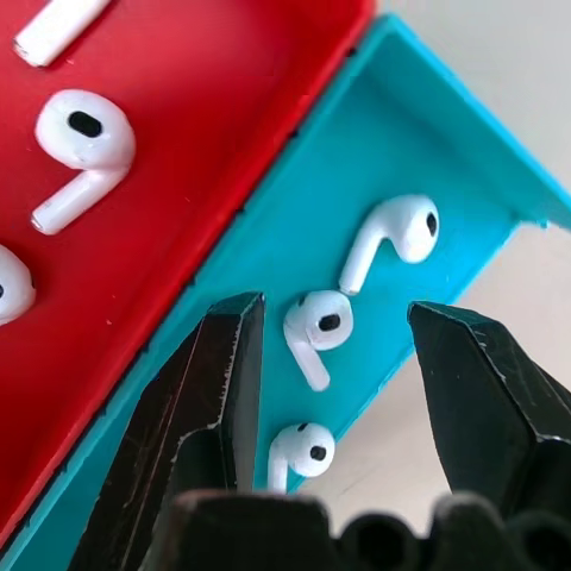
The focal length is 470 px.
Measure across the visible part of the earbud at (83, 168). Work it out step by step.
Actual span ≈ 2.5 cm
Opposite edges: (82, 212), (87, 92)
Span in the image = sqrt((87 - 82)^2 + (212 - 92)^2) = 120 px
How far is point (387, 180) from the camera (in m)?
0.118
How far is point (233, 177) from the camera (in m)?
0.088
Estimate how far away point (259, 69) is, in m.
0.100
